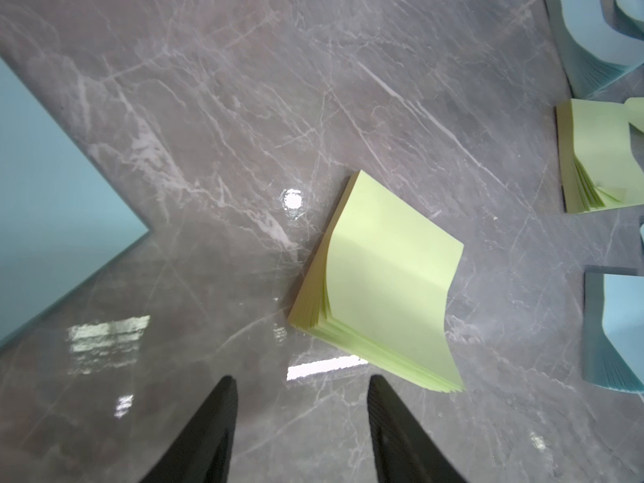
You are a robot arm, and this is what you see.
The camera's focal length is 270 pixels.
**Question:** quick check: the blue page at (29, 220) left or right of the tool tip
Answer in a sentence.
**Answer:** In the photo, the blue page at (29, 220) is found to the left of the gripper.

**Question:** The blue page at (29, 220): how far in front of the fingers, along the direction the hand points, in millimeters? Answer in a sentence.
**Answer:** Only counting the approach direction, the blue page at (29, 220) is forward of the fingertip plane by 22 millimeters.

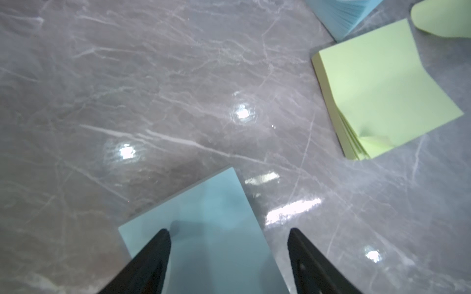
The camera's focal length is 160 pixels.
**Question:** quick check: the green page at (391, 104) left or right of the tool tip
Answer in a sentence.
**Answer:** In the photo, the green page at (391, 104) is found to the right of the gripper.

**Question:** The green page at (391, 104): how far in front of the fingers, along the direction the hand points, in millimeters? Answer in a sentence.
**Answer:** Only counting the approach direction, the green page at (391, 104) is forward of the fingertip plane by 51 millimeters.

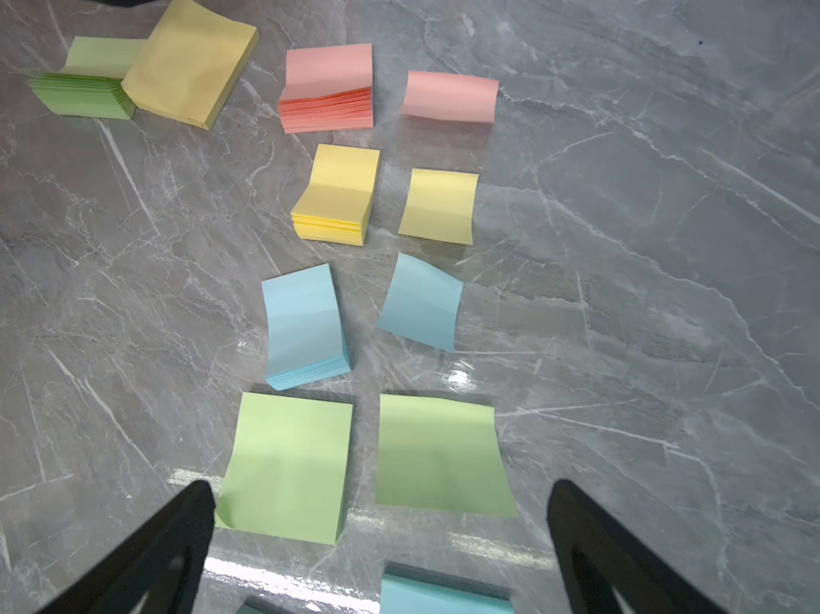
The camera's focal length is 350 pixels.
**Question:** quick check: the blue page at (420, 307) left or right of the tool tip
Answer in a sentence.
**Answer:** In the photo, the blue page at (420, 307) is found to the right of the gripper.

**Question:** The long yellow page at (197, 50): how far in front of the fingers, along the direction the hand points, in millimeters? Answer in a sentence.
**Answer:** Only counting the approach direction, the long yellow page at (197, 50) is forward of the fingertip plane by 307 millimeters.

